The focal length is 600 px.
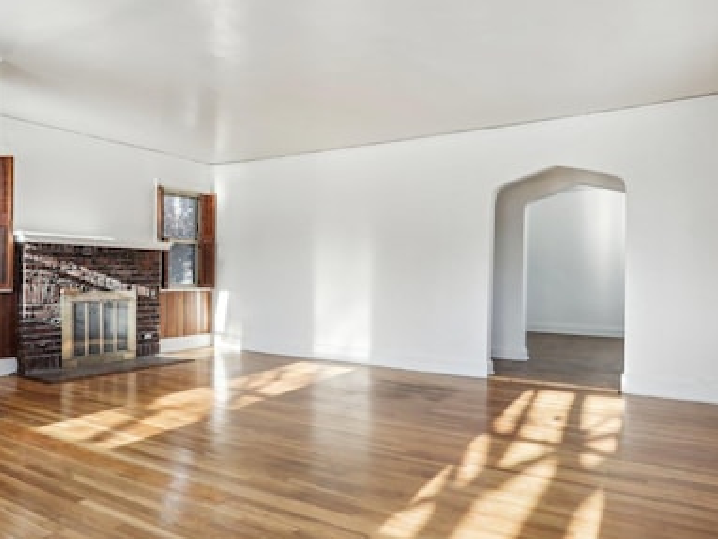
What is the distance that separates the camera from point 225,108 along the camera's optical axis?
5.92m

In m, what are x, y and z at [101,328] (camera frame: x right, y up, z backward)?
(-3.02, -0.68, -6.76)

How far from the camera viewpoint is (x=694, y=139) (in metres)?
5.76

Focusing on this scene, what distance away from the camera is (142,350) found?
24.0 ft

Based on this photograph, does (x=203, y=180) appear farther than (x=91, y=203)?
Yes

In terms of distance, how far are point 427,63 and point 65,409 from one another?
155 inches

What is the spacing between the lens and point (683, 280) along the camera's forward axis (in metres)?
5.80

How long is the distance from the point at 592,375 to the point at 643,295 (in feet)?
4.80

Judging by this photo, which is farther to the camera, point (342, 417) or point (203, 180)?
point (203, 180)

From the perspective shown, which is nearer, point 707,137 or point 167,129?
point 707,137

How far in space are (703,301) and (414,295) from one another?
282cm

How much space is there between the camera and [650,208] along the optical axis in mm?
5954

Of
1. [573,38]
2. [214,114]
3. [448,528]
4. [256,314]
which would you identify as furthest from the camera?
[256,314]

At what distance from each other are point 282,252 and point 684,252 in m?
4.64

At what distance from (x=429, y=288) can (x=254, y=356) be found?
249cm

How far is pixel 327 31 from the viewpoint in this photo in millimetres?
4067

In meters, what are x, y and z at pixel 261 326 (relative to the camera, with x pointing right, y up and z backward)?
(-1.38, -0.79, -8.30)

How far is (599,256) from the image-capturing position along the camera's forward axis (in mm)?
11799

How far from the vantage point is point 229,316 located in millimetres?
8593

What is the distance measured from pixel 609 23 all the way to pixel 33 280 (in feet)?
18.5

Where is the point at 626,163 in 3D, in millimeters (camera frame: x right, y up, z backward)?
(2522, 1008, -6065)

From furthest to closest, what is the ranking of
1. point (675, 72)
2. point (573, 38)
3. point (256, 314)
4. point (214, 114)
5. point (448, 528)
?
point (256, 314) → point (214, 114) → point (675, 72) → point (573, 38) → point (448, 528)

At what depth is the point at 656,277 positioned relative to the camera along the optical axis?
5917mm
